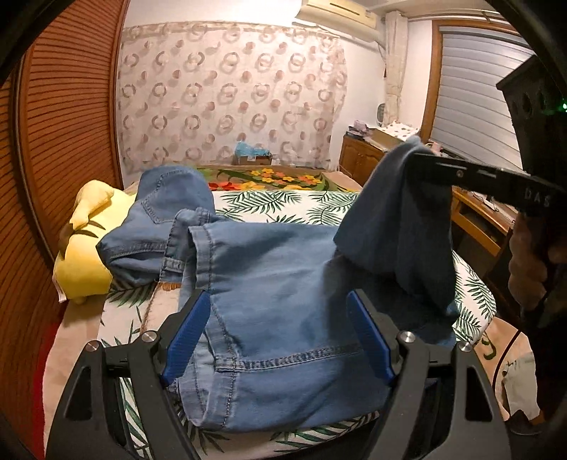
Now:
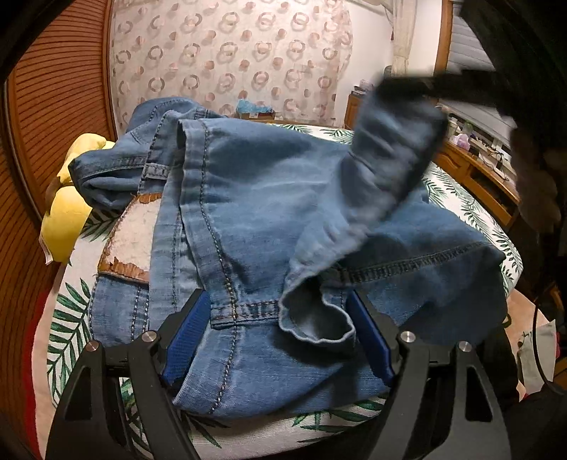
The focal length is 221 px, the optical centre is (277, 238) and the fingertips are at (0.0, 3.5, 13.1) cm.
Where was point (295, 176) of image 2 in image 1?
[280, 263]
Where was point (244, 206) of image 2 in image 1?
[240, 293]
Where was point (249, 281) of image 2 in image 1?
[244, 349]
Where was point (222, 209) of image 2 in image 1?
[224, 297]
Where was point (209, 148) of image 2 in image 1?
[214, 256]
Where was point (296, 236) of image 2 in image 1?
[278, 317]
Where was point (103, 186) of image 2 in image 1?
[128, 267]
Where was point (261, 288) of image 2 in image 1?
[253, 354]
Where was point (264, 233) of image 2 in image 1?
[254, 317]
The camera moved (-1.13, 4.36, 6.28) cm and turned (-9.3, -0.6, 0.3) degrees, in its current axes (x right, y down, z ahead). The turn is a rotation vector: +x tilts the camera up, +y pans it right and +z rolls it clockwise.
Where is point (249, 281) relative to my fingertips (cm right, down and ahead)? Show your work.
Match in image 1: (244, 349)
Lens distortion: too large to triangulate
Depth ≈ 11.2 cm
Right of the camera = (x − centre x) × depth ÷ focal length = (249 − 277) × 11.2 ÷ 221 = -1.4 cm
Down from the camera = (y − centre y) × depth ÷ focal length = (281 − 238) × 11.2 ÷ 221 = 2.2 cm
From the fingertips = (right, down, depth) − fingertips = (-1.4, 2.2, 11.2) − (0.0, 3.5, 13.1) = (-1.4, -1.3, -1.9) cm
Is that point where the fingertips would close? maybe
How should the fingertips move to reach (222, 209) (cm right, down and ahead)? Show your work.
Match in image 1: (224, 297)
Lens distortion: too large to triangulate
Depth ≈ 14.1 cm
Right of the camera = (x − centre x) × depth ÷ focal length = (222 − 277) × 14.1 ÷ 221 = -3.5 cm
Down from the camera = (y − centre y) × depth ÷ focal length = (209 − 238) × 14.1 ÷ 221 = -1.9 cm
From the fingertips = (right, down, depth) − fingertips = (-3.5, -1.9, 14.1) − (0.0, 3.5, 13.1) = (-3.5, -5.4, 1.0) cm
Is that point where the fingertips would close? no
